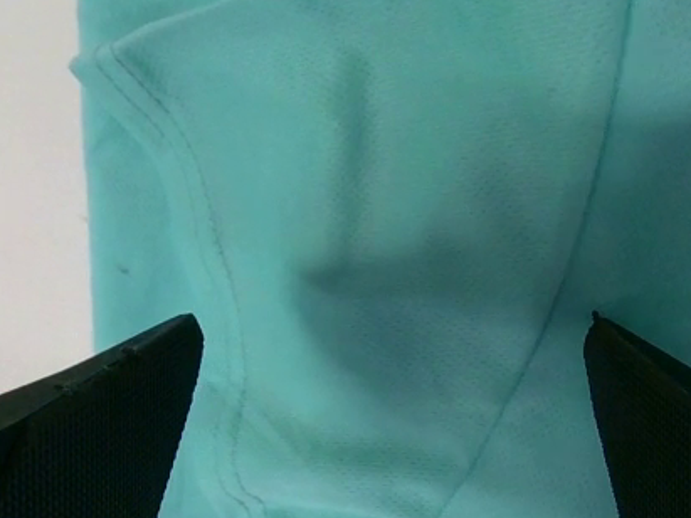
the spot at (194, 63) camera distance ... 169 millimetres
the spot at (42, 138) camera distance ... 223 millimetres
the spot at (234, 68) camera distance ... 163 millimetres
